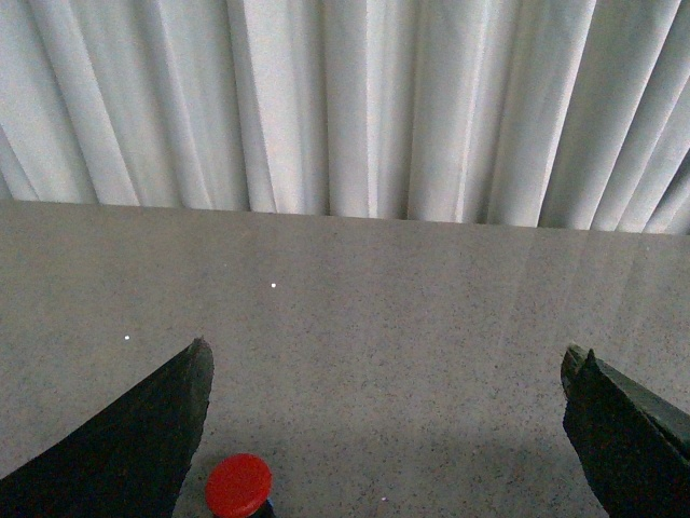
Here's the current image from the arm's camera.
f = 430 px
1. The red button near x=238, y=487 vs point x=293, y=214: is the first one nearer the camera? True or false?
true
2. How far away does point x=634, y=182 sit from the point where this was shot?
around 60.8 centimeters
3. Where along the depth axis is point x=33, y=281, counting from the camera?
around 55.4 centimeters
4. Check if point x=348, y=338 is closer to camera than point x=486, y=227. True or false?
true
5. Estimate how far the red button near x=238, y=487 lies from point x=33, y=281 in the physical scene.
around 47.8 centimeters
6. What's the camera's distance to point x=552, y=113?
around 55.8 centimeters
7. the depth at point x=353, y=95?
around 58.7 centimeters
